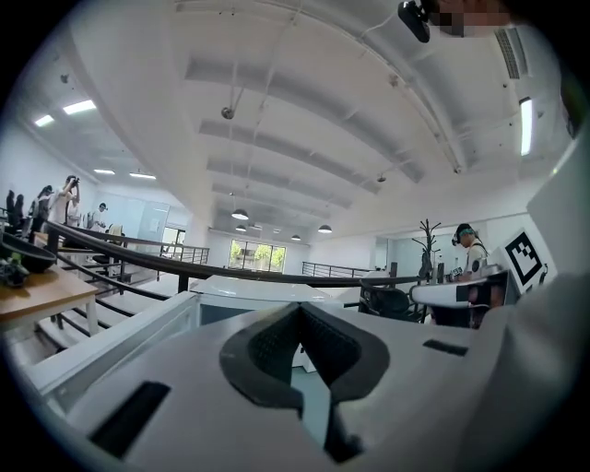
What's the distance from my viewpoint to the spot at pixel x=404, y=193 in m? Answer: Around 3.96 m.
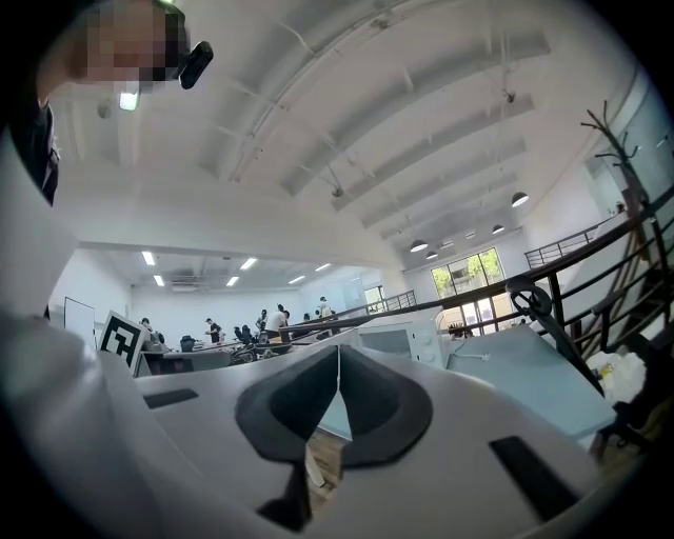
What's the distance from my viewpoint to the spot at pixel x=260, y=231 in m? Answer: Around 2.43 m.
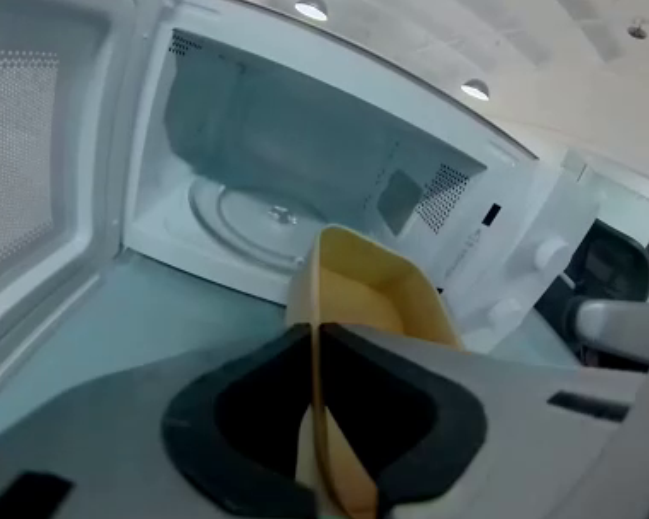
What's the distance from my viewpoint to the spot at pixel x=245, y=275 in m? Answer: Around 0.25 m.
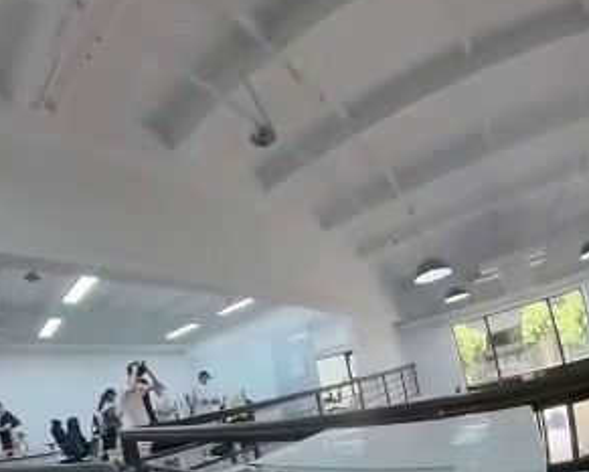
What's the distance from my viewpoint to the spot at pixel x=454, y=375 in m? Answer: Around 4.73 m.
